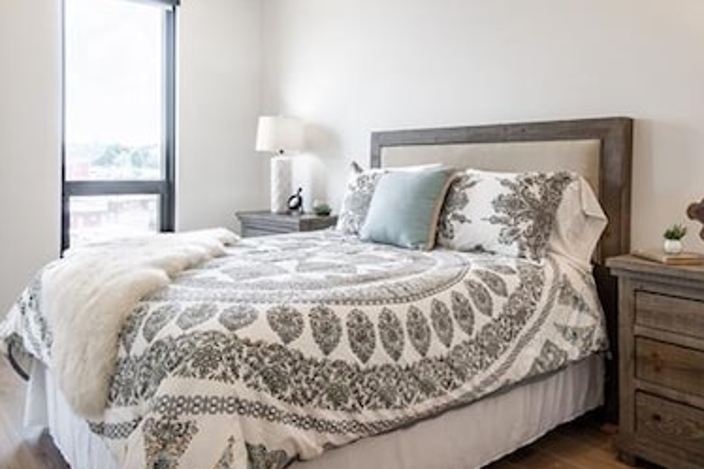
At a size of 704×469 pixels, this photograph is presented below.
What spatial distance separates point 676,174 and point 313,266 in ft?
5.12

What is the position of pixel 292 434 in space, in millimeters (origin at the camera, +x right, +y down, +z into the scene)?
(-145, 475, 1463)

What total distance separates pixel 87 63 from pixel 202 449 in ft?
11.2

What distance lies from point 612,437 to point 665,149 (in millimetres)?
1198

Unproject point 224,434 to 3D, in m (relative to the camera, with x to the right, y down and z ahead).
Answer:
(-0.28, 0.44, 1.34)

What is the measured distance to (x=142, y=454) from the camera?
1.33m

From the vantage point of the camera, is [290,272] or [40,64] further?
[40,64]

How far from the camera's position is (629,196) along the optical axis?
8.49 ft

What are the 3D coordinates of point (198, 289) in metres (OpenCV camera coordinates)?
(-0.45, 0.16, 1.73)

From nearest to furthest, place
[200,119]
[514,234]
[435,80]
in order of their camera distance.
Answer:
[514,234]
[435,80]
[200,119]

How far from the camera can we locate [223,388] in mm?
1376

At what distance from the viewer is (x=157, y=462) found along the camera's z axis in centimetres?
131

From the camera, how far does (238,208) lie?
15.5ft

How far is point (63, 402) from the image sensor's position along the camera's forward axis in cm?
204

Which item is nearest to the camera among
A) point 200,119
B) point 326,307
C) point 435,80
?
point 326,307

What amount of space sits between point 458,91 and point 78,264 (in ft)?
7.19

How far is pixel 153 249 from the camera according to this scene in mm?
2102

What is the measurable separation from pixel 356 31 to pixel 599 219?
2.11 meters

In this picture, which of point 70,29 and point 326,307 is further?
point 70,29

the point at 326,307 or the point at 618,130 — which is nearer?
the point at 326,307

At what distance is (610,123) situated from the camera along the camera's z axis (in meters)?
2.56

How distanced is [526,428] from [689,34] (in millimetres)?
1689

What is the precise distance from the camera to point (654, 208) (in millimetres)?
2543
